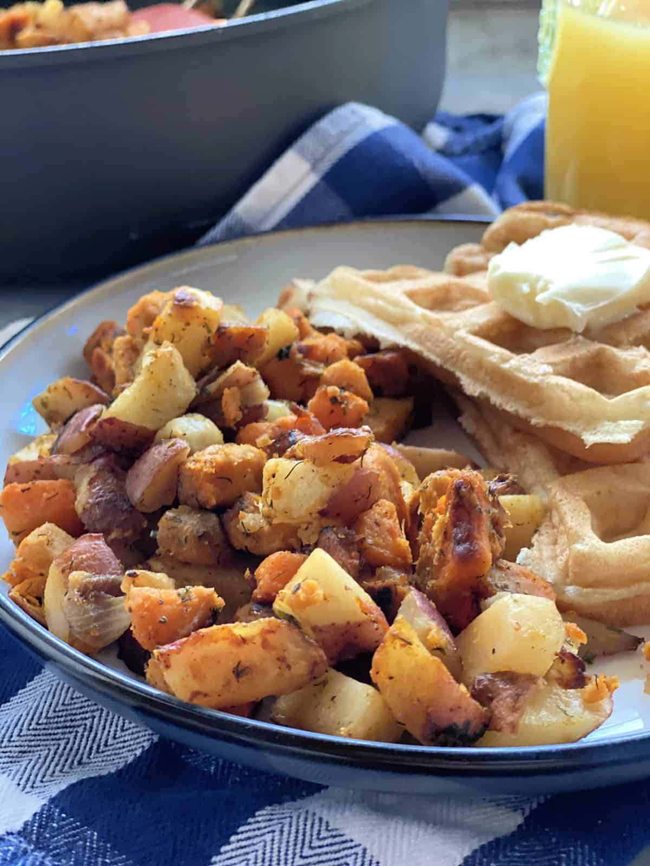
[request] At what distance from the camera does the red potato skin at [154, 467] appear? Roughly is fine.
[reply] 35 cm
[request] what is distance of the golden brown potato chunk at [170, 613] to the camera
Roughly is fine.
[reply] 31 cm
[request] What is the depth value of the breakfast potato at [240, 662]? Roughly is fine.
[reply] 30 cm
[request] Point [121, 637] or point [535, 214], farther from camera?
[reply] point [535, 214]
